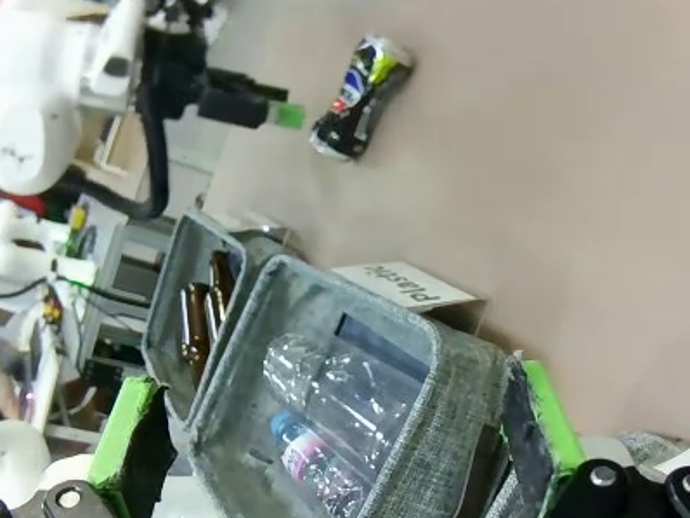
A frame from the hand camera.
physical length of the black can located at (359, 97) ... 13.5 centimetres.
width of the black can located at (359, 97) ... 5.4 centimetres.
